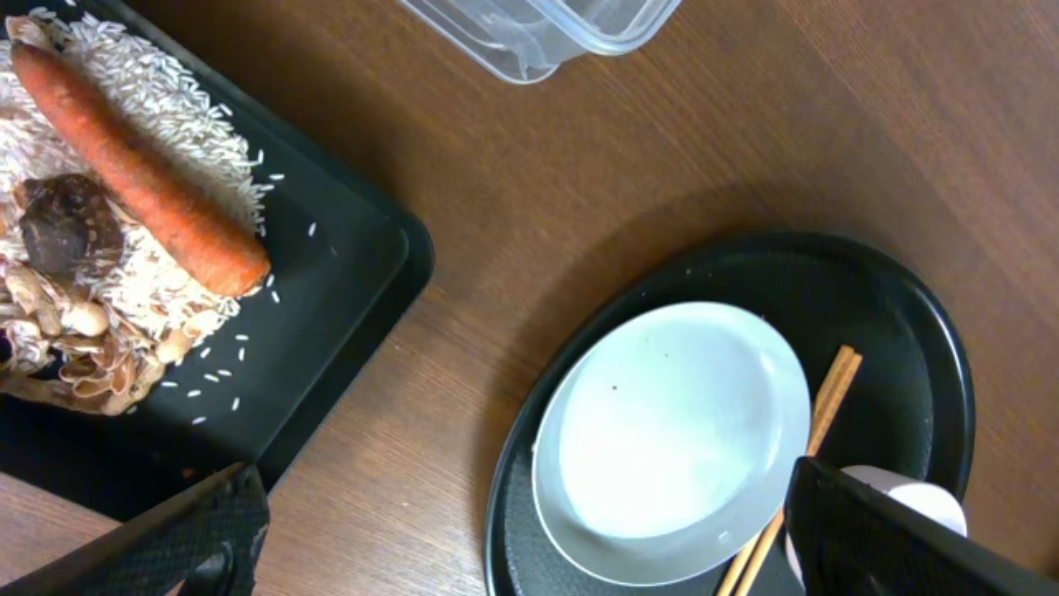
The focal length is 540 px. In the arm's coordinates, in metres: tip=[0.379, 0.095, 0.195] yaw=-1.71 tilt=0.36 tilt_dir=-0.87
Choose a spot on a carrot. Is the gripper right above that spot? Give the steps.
Carrot: at (215, 249)
Spot straight below the gripper: (435, 292)
Offset right in the image ≈ -0.095 m
Offset up in the image ≈ 0.027 m
Image right, in the arm's axes = (cos(yaw), sin(yaw)) = (cos(-1.71), sin(-1.71)) = (-0.139, -0.990)
Image up, in the arm's axes = (-sin(yaw), cos(yaw)) = (0.990, -0.139)
Move = offset right × image right + offset up × image up = -0.095 × (-0.139, -0.990) + 0.027 × (0.990, -0.139) = (0.040, 0.090) m
Goal = tip + move = (0.379, 0.095) + (0.040, 0.090) = (0.419, 0.185) m
Distance to move = √(0.040² + 0.090²) = 0.098 m
Lined up (within 0.02 m)? 0.098 ≥ 0.02, so no
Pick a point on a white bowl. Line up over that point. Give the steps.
White bowl: at (674, 431)
Spot straight below the gripper: (435, 292)
Offset right in the image ≈ 0.149 m
Offset up in the image ≈ -0.094 m
Image right, in the arm's axes = (cos(yaw), sin(yaw)) = (cos(-1.71), sin(-1.71)) = (-0.139, -0.990)
Image up, in the arm's axes = (-sin(yaw), cos(yaw)) = (0.990, -0.139)
Move = offset right × image right + offset up × image up = 0.149 × (-0.139, -0.990) + (-0.094) × (0.990, -0.139) = (-0.114, -0.134) m
Goal = tip + move = (0.379, 0.095) + (-0.114, -0.134) = (0.265, -0.039) m
Distance to move = √((-0.114)² + (-0.134)²) = 0.176 m
Lined up before moving (within 0.02 m)? 0.176 ≥ 0.02, so no
